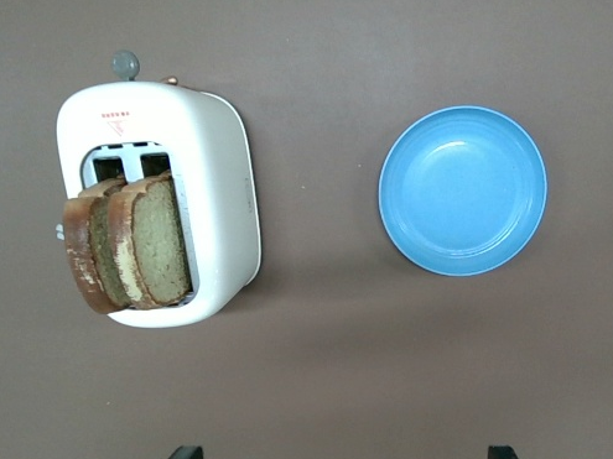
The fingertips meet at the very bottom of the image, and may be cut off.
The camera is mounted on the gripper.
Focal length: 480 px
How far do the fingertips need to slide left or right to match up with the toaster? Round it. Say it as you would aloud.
left eight inches
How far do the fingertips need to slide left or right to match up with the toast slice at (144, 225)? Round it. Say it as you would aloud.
left seven inches
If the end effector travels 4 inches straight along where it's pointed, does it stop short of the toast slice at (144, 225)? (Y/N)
Y
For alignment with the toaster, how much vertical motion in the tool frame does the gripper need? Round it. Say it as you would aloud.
up six inches
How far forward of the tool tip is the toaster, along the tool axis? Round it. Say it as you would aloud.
ten inches
